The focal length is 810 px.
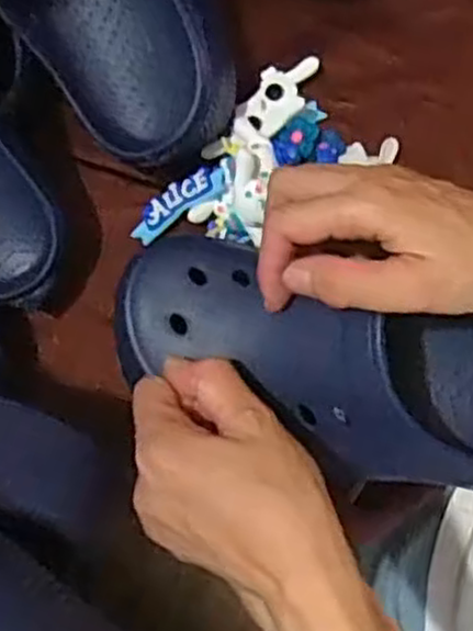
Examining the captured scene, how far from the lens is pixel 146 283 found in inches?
16.02

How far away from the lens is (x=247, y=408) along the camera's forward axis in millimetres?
354

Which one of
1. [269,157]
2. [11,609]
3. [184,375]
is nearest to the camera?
[11,609]

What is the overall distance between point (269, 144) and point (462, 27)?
152 mm

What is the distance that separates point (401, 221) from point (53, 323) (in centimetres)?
21.8

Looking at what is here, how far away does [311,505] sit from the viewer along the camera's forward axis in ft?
1.082

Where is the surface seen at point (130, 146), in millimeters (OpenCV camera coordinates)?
(-61, -97, 460)

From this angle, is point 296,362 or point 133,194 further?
point 133,194

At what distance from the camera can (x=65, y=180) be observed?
1.538 feet

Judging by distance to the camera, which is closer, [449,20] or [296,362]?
[296,362]

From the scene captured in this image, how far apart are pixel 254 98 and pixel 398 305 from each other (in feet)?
0.616

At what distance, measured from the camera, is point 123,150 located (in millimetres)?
443

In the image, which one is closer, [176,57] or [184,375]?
[184,375]

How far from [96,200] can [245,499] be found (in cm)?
22.4

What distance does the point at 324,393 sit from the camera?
0.377m

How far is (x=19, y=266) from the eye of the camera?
45.0 centimetres

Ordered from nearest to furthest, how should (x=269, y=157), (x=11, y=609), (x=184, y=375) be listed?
(x=11, y=609) → (x=184, y=375) → (x=269, y=157)

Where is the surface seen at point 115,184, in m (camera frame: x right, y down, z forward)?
(-0.072, -0.078, 0.482)

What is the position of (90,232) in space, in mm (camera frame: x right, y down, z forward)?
(-85, -49, 478)

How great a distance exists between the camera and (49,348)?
462mm

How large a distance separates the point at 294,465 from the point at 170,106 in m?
0.227

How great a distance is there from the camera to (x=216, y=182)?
17.77 inches
